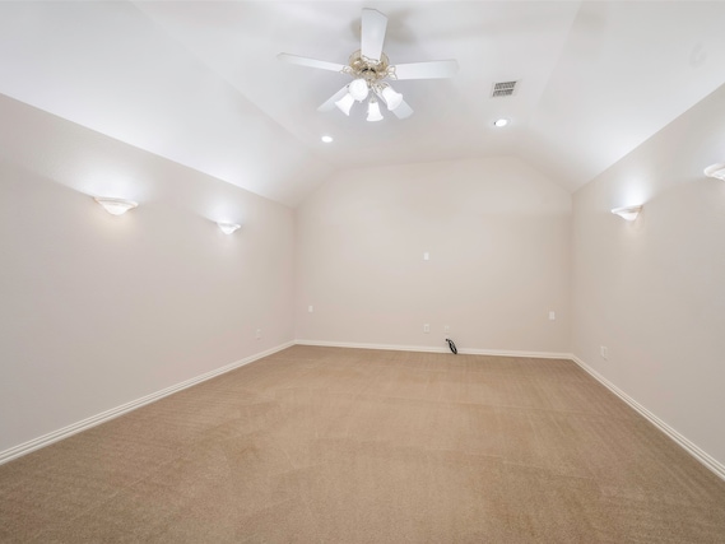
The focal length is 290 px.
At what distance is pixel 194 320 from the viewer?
3647 mm

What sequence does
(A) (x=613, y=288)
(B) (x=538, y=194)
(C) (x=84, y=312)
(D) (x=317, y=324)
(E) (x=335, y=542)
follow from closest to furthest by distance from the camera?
(E) (x=335, y=542) < (C) (x=84, y=312) < (A) (x=613, y=288) < (B) (x=538, y=194) < (D) (x=317, y=324)

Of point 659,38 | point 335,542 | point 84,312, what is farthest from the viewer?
point 84,312

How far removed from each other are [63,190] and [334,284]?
3.66 meters

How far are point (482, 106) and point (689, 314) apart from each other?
266 centimetres

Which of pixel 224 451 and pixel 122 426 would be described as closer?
pixel 224 451

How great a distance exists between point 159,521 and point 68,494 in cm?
70

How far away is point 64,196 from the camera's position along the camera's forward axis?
97.8 inches

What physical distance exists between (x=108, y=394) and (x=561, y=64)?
4.90 m

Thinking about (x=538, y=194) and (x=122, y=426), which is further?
(x=538, y=194)

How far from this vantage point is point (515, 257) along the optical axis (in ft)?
15.1

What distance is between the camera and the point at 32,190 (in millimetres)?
2309

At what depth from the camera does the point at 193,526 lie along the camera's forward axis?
1598 mm

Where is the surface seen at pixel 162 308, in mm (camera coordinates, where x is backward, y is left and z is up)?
(-3263, 2112, -392)

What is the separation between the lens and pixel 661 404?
91.5 inches

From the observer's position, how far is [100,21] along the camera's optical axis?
2.01 metres

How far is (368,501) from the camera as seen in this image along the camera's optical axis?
172 cm

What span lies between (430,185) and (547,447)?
402cm

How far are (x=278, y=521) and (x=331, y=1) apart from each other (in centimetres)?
315

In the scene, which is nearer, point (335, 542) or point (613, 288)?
point (335, 542)

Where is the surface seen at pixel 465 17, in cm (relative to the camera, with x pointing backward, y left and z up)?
(-201, -74, 179)

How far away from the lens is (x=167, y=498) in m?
1.81

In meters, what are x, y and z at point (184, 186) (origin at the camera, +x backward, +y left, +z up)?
(-3.51, 2.03, 0.99)
